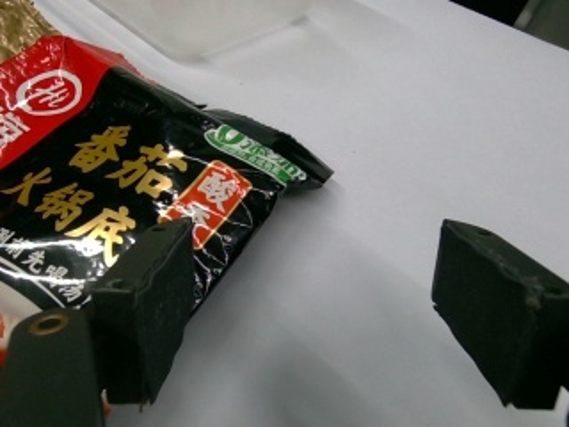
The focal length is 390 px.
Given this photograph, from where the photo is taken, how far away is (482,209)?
0.19 m

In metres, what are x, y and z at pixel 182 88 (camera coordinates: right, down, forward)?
(-0.059, -0.072, 0.221)

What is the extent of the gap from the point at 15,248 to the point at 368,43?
261 millimetres

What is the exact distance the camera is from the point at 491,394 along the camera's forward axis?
13.6 cm

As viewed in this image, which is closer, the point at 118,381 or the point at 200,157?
the point at 118,381

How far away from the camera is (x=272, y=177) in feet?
0.47

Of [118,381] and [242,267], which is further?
[242,267]

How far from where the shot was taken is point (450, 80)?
0.883 feet

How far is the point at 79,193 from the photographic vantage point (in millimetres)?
130

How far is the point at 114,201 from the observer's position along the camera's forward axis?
126mm

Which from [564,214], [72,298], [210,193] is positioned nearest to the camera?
[72,298]

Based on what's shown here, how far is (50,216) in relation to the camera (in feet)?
0.41

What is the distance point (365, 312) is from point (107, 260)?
9.4 cm

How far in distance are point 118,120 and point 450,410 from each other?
162 millimetres

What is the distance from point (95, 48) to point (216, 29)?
7.4 centimetres

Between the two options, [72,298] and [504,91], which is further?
[504,91]

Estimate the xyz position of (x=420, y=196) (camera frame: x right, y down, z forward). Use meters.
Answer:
(0.068, -0.008, 0.193)

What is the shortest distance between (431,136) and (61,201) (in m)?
0.19

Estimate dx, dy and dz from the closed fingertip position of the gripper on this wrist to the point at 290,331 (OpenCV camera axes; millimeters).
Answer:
(-4, 37, 28)

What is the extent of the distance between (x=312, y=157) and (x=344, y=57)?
0.12 meters

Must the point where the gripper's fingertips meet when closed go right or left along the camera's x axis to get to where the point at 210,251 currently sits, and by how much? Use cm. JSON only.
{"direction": "left", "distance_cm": 3.1}

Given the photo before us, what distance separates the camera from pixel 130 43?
0.795ft

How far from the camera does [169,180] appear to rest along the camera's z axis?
0.13m

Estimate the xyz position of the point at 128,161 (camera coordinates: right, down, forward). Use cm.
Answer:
(-5.6, -1.9, 13.7)

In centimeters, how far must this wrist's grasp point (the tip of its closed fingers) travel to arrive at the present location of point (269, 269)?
4.8

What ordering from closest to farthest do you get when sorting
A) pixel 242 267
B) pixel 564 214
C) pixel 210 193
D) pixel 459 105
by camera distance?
pixel 210 193
pixel 242 267
pixel 564 214
pixel 459 105

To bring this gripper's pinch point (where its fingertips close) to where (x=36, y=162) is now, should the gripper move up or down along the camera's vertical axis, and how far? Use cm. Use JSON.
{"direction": "up", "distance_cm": 2.6}
